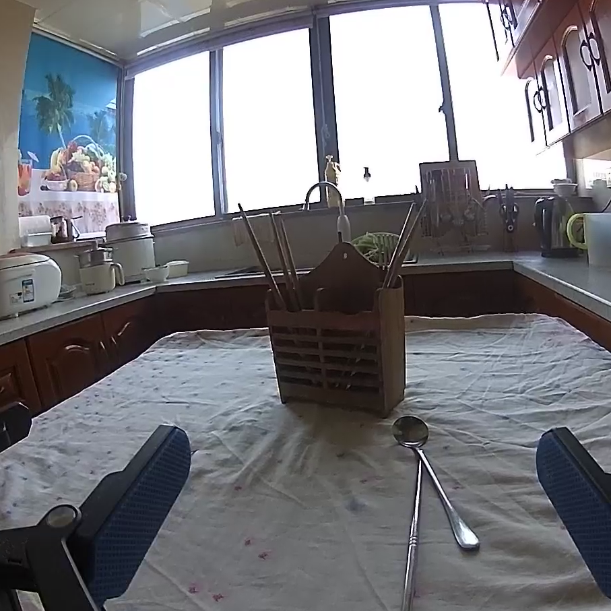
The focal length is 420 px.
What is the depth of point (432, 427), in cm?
40.3
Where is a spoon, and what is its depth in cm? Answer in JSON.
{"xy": [410, 430], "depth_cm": 38.2}
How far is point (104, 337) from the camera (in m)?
1.287
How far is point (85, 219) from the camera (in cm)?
194.1
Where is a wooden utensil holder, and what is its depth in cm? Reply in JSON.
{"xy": [331, 358], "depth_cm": 45.9}
